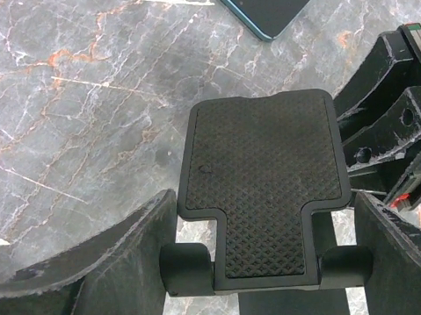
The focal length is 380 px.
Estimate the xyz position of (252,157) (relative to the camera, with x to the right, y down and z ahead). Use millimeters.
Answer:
(16, 0, 147)

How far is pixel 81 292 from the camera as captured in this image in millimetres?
78

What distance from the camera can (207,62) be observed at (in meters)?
0.33

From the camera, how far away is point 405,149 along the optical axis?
6.55 inches

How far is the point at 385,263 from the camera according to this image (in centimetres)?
10.9

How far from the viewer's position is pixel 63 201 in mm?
282

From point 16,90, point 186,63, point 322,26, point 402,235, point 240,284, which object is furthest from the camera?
point 322,26

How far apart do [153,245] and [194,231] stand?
0.18 meters

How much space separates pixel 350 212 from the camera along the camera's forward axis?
33.7 cm

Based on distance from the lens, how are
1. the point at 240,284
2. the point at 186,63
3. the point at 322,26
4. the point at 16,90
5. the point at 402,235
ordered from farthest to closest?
the point at 322,26 → the point at 186,63 → the point at 16,90 → the point at 240,284 → the point at 402,235

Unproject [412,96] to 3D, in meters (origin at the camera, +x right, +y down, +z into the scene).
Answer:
(0.088, -0.027, 0.154)

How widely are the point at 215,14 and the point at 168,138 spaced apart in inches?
4.67

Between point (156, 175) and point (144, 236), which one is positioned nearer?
point (144, 236)

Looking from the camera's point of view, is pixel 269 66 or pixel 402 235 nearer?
pixel 402 235

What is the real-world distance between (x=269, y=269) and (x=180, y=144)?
0.630 ft

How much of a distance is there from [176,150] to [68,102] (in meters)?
0.08

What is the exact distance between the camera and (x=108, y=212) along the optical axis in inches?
11.33

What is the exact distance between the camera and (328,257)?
0.411 ft

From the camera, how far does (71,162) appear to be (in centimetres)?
28.7

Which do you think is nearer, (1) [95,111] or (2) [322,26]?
(1) [95,111]

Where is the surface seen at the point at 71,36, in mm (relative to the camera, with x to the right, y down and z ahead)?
(-101, -90, 301)

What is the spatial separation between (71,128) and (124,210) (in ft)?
0.23

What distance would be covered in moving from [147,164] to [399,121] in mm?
192
